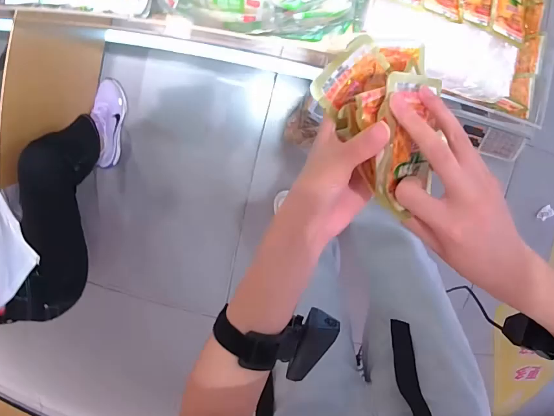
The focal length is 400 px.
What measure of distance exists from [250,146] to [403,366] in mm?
829

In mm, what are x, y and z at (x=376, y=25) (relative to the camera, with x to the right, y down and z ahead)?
(120, -226, 447)

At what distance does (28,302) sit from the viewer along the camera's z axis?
0.793 m

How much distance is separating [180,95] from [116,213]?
0.442 meters

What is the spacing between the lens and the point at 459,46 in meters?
0.471

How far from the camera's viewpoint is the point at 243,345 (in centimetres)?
31.1

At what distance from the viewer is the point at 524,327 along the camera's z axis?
0.298 metres

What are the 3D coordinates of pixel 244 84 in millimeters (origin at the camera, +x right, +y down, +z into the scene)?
(-100, -361, 1137)

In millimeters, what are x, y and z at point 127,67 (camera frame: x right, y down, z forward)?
(-453, -406, 1076)

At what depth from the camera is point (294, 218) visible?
299 mm

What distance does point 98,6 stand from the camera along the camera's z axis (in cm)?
43.7

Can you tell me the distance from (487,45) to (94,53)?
99.5 cm

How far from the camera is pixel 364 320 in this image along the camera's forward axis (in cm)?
72.2

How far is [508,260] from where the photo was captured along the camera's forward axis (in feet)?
0.815

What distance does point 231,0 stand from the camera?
0.392 meters

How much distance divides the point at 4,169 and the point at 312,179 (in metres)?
0.728
